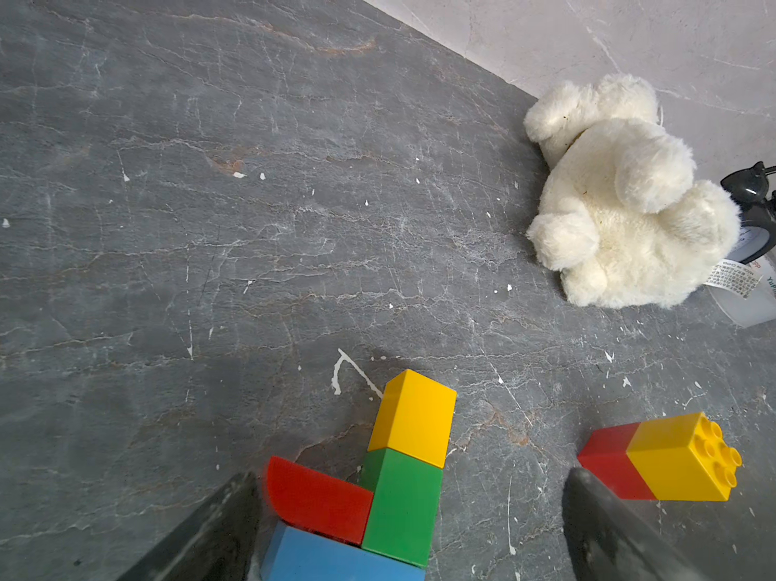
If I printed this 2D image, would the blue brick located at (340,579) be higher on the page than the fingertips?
No.
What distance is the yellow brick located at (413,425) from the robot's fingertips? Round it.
My estimate: 3 inches.
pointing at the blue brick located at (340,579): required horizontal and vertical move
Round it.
Go 1 inch to the left and 3 inches down.
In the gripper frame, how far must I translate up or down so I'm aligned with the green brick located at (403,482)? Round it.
The up/down move of the end effector in its own frame that lines it up with the green brick located at (403,482) is 2 inches down.
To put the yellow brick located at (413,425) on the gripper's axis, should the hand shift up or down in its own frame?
In the tool frame, the vertical direction toward the yellow brick located at (413,425) is down.
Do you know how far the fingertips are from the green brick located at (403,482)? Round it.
Estimated at 3 inches.
